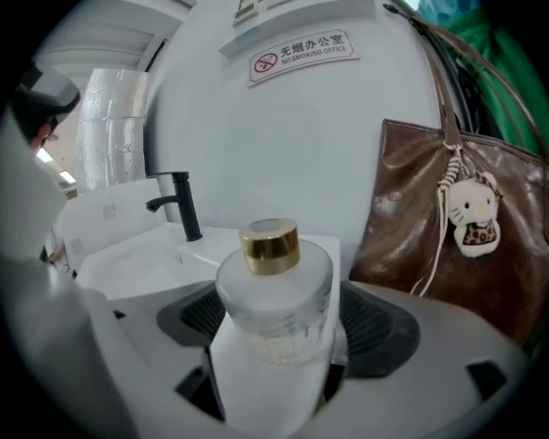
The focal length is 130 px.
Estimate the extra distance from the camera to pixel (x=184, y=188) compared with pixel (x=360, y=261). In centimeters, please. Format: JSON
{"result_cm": 8.5}
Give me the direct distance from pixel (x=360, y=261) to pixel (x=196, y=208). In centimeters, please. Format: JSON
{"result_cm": 51.5}
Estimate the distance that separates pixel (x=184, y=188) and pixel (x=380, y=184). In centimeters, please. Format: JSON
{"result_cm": 40.2}
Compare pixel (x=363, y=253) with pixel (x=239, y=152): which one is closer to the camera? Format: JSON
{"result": "pixel (x=363, y=253)"}
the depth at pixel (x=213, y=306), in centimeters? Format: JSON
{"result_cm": 6.4}
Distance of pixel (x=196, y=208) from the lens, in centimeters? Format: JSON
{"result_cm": 43.1}
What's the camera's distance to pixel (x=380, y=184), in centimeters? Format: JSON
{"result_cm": 16.9}
